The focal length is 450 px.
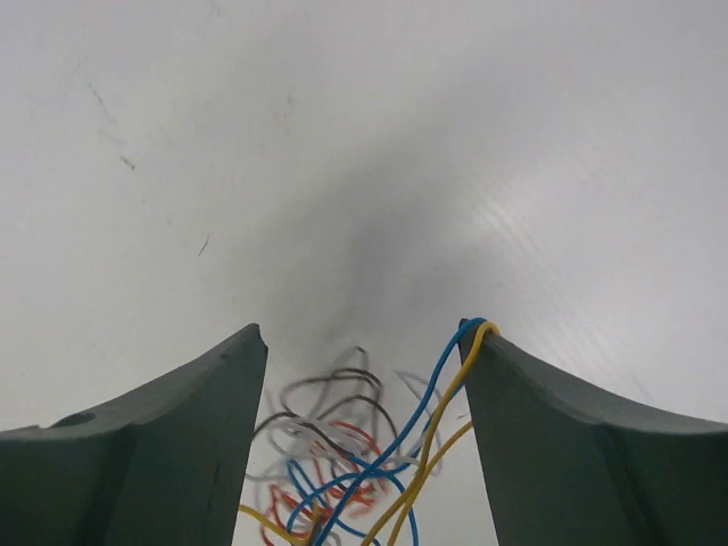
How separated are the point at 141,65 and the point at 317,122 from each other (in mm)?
113

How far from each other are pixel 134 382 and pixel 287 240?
0.14 meters

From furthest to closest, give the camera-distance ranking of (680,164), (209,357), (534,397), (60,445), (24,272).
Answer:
(24,272) > (680,164) > (209,357) > (534,397) > (60,445)

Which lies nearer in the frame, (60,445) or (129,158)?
(60,445)

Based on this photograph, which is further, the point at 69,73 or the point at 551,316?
the point at 69,73

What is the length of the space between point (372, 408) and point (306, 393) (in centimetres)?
4.0

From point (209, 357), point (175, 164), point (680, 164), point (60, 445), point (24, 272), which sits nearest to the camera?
point (60, 445)

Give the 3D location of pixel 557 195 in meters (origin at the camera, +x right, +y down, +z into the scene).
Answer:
(0.099, -0.043, 0.228)

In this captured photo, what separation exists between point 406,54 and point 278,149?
86 mm

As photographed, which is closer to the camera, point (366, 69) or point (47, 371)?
point (366, 69)

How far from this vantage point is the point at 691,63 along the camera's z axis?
0.698 ft

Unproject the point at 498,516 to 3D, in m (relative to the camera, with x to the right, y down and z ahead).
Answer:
(0.034, 0.061, 0.112)

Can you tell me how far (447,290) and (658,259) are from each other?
0.11 m

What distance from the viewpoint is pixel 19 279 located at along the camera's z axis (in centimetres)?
28.7

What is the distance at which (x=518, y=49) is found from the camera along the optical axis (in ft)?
0.74

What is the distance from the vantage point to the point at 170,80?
0.26 meters

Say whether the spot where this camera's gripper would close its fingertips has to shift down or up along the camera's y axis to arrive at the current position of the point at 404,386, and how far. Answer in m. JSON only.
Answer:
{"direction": "down", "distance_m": 0.043}

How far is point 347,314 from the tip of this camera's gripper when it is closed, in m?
0.10

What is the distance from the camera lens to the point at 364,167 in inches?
9.57

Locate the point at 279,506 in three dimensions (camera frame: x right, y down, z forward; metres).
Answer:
(-0.053, 0.141, 0.272)

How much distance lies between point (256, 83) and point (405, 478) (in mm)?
241

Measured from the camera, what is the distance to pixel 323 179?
0.25 meters

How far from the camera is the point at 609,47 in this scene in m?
0.22

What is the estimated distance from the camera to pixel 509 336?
239 millimetres

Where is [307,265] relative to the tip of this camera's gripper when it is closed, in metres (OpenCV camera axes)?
(-0.031, -0.025, 0.104)

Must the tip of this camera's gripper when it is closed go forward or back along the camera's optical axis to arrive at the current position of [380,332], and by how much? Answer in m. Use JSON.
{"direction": "forward", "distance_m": 0.101}

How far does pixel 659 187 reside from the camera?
0.22 m
